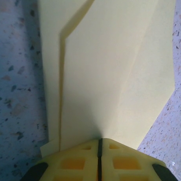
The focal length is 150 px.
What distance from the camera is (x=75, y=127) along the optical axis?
3.14 inches

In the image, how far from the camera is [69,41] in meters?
0.06

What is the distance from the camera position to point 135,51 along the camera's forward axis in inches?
3.56

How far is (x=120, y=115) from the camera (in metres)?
0.10

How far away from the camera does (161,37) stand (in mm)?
99

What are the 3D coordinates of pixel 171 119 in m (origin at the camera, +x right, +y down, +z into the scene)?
(0.080, 0.029, 0.148)

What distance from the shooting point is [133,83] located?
98 millimetres

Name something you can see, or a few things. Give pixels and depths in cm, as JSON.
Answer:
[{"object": "paper", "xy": [105, 66], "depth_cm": 8.0}]

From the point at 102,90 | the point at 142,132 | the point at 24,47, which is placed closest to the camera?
the point at 24,47

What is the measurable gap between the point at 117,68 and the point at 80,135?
0.04 m

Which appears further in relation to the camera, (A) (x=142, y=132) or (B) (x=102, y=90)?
(A) (x=142, y=132)

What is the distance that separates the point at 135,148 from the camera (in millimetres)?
124

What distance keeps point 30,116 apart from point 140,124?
0.09 meters

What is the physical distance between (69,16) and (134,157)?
66 mm

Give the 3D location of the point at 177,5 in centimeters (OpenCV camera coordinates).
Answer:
(5.9, -5.7, 9.9)

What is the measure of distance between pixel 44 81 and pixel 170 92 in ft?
0.36

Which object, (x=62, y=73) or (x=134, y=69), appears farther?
(x=134, y=69)

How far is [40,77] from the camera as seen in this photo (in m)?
0.06
